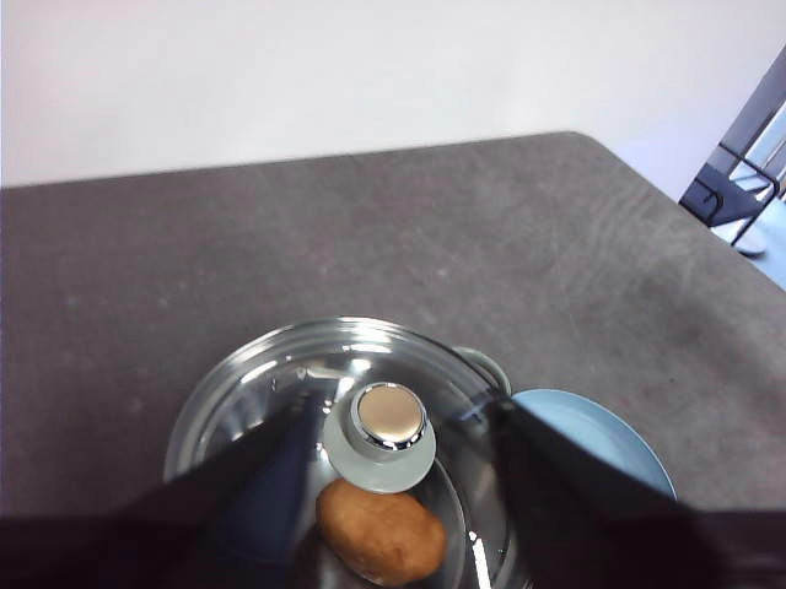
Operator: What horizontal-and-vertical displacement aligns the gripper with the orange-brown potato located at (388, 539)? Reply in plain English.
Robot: The lateral and vertical move bringing the gripper in line with the orange-brown potato located at (388, 539) is 0.3 inches left and 8.1 inches down.
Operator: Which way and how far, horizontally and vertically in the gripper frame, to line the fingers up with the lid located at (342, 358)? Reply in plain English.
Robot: The sideways and vertical offset from the gripper's axis to the lid located at (342, 358) is 1.8 inches left and 5.0 inches down.
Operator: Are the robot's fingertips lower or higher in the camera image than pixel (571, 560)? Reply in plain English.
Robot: In the camera image, the robot's fingertips appear higher than pixel (571, 560).
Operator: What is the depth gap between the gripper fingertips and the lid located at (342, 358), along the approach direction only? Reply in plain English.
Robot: The fingertips would come level with the lid located at (342, 358) after a forward move of 10.7 inches.
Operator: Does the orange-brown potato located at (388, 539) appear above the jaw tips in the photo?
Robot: No.
